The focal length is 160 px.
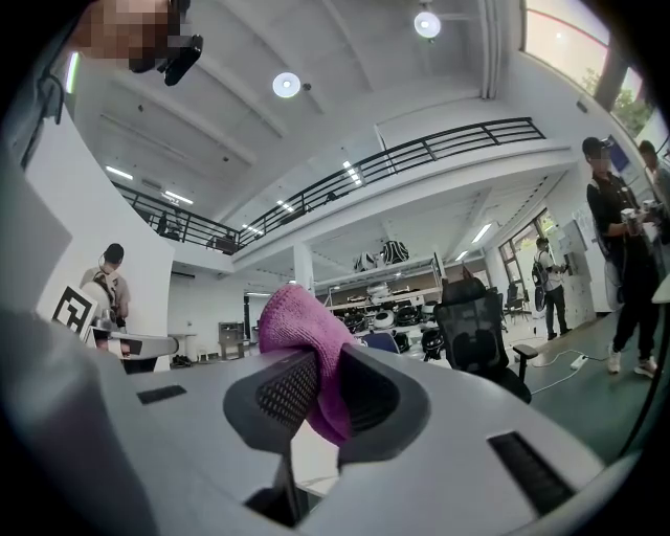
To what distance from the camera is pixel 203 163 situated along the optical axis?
405.3 cm

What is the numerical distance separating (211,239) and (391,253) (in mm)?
4854

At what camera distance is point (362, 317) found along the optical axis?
2.273 metres

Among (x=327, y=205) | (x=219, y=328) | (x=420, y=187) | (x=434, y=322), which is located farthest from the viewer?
(x=219, y=328)

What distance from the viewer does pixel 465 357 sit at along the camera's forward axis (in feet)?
2.780

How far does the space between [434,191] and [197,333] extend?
6210 mm

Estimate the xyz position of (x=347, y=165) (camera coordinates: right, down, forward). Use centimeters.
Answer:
(46.9, -330.1, 471.3)

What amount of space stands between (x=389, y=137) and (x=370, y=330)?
3667 mm

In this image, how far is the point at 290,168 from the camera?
12.470 feet

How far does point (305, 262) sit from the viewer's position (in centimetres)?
272.2

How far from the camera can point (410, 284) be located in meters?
6.199

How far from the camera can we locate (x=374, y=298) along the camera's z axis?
201.6cm

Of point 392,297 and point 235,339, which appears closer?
point 392,297

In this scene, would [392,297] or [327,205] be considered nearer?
[392,297]

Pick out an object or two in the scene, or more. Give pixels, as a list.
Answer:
- cloth (305, 325)

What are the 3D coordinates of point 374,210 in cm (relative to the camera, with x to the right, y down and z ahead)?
(60.1, -79.9, 219.1)

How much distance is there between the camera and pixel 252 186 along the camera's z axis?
15.083 feet

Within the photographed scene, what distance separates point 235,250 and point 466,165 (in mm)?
5613
